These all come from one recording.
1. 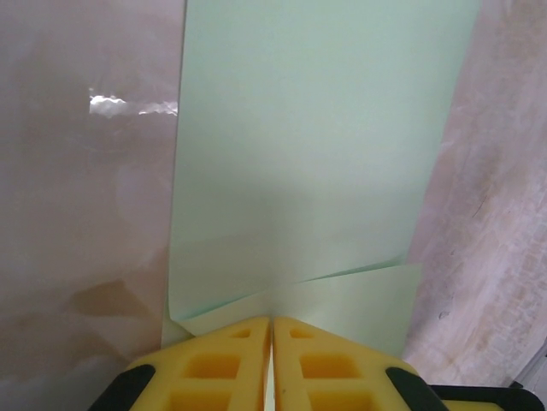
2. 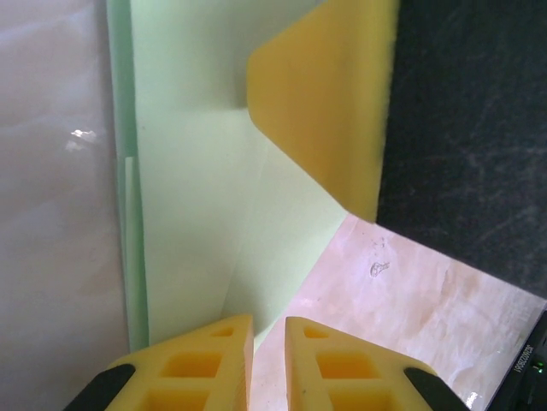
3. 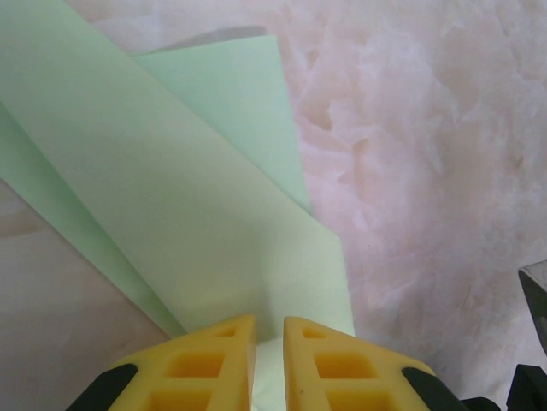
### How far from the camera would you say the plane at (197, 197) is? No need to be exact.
Approx. 81 mm

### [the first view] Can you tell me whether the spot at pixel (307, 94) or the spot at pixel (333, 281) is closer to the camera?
The spot at pixel (307, 94)

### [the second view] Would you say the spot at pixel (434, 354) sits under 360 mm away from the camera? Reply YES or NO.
YES

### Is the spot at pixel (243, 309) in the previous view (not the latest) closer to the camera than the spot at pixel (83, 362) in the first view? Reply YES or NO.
NO

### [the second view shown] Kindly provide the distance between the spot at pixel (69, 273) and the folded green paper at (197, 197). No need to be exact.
Approx. 31 mm

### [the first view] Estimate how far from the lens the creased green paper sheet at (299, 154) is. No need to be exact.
Approx. 81 mm

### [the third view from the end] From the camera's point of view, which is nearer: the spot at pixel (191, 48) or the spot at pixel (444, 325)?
The spot at pixel (191, 48)

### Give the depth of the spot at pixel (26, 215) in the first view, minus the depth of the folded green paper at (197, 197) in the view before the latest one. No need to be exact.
-31 mm

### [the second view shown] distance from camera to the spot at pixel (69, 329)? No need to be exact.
Approx. 69 mm

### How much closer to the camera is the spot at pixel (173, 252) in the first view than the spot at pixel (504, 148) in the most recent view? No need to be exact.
113 mm

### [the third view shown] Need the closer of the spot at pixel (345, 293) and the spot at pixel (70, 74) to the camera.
The spot at pixel (70, 74)

